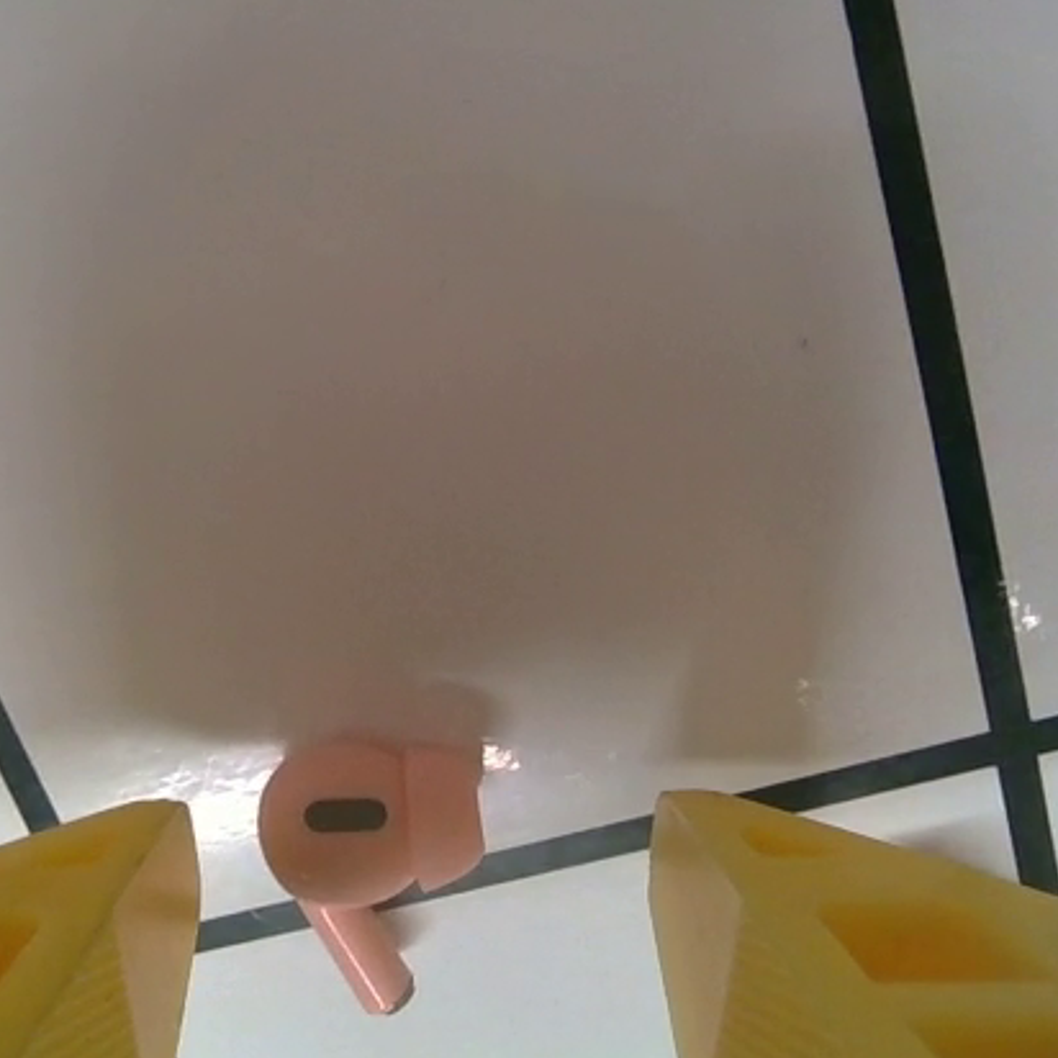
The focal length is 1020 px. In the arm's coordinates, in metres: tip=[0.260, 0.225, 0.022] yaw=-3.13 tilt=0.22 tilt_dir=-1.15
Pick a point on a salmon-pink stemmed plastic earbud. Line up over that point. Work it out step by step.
Salmon-pink stemmed plastic earbud: pixel (363, 820)
Going straight down, the gripper lands at: (427, 808)
Error right in the picture ≈ -0.006 m
Error up in the picture ≈ -0.001 m
Picture right, in the arm's axes = (cos(yaw), sin(yaw)) = (cos(-3.13), sin(-3.13)) = (-1.000, -0.012)
Picture up, in the arm's axes = (-sin(yaw), cos(yaw)) = (0.012, -1.000)
Move = error right × picture right + error up × picture up = -0.006 × (-1.000, -0.012) + (-0.001) × (0.012, -1.000) = (0.006, 0.001) m
New position = tip + move = (0.260, 0.225) + (0.006, 0.001) = (0.266, 0.226) m
Length of the move = √(0.006² + 0.001²) = 0.006 m
Lined up before moving (within 0.02 m)? 0.006 < 0.02, so yes
